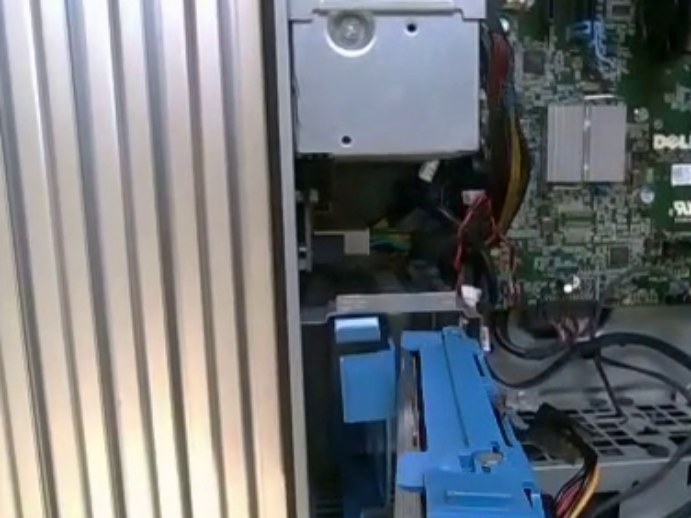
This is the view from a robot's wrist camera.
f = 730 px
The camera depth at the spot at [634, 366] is 16 in.
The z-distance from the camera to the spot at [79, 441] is 17 in.
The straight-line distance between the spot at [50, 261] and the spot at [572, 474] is 12 in.
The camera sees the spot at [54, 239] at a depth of 16 in.
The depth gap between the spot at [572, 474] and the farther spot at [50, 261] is 6 in.
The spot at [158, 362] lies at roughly 17 in from the camera.
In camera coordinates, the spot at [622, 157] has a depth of 15 in.
